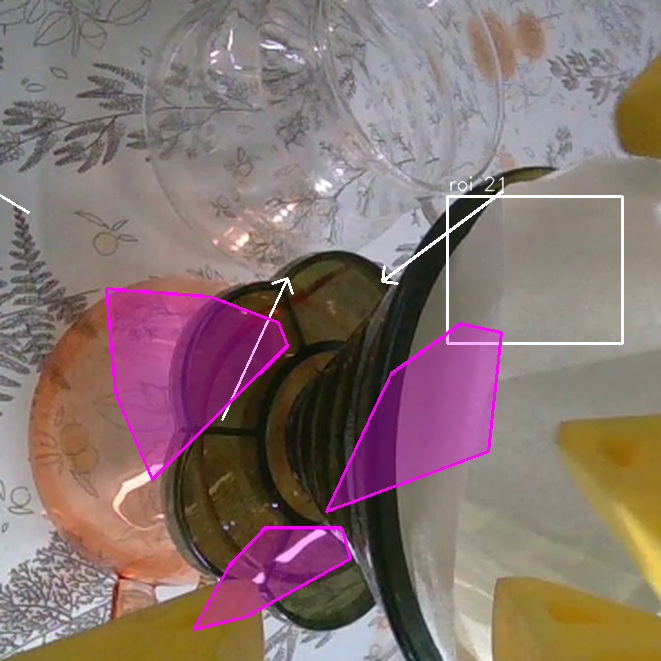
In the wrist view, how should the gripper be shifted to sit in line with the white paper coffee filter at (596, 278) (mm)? right: 33, up: 35
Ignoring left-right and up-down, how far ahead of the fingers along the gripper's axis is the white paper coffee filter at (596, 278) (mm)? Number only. 32
